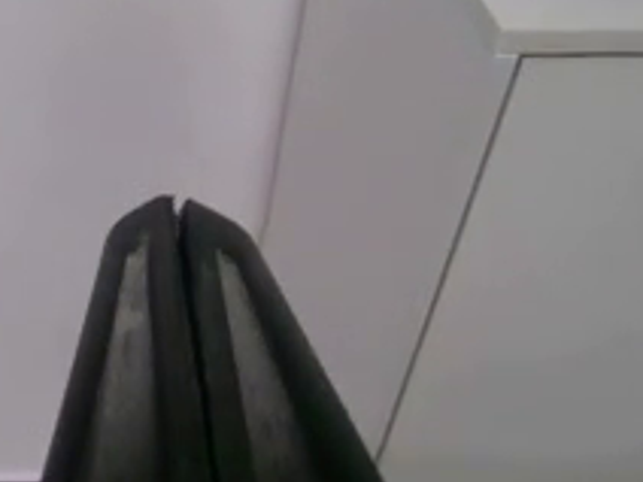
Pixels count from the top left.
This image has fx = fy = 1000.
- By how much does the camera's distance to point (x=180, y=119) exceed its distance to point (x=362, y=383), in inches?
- About 6.7 inches further away.
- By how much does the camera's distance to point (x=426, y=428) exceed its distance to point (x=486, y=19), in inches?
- About 5.6 inches further away.
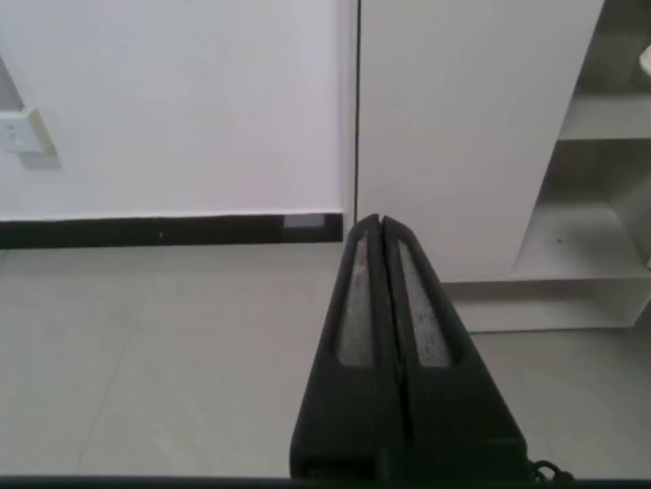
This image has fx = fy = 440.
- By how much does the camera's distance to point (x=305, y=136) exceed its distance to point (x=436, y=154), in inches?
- About 11.4 inches further away.
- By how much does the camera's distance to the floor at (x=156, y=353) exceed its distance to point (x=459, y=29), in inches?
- About 12.3 inches further away.
